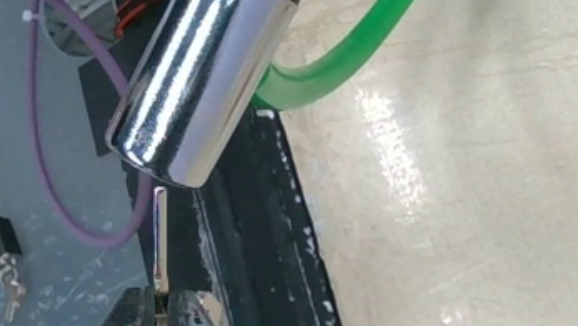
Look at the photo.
### Would the spot at pixel (x=448, y=45) be farther from the viewpoint than the spot at pixel (x=134, y=207)?
Options: Yes | No
No

### Please determine whether the spot at pixel (x=147, y=97) is closer to the camera than the spot at pixel (x=95, y=112).
Options: No | Yes
Yes

### Measure the straight-line distance from the spot at pixel (x=95, y=112) to the spot at pixel (x=417, y=168).
Options: 21.4 cm | 33.5 cm
21.4 cm

### Compute the depth of the spot at pixel (x=242, y=74) in camera coordinates.
Options: 7.2 cm | 12.8 cm | 4.0 cm
12.8 cm

### Which of the spot at pixel (x=77, y=298) and the spot at pixel (x=417, y=168) is the camera farther from?
Options: the spot at pixel (x=77, y=298) | the spot at pixel (x=417, y=168)
the spot at pixel (x=77, y=298)

### Not the pixel distance, the real one: how far is the spot at pixel (x=77, y=298) from the spot at pixel (x=134, y=207)?
Options: 5.0 cm | 11.3 cm | 7.6 cm | 16.9 cm
7.6 cm

### Q: distance between the spot at pixel (x=242, y=74) and the spot at pixel (x=147, y=97)?
1.7 cm

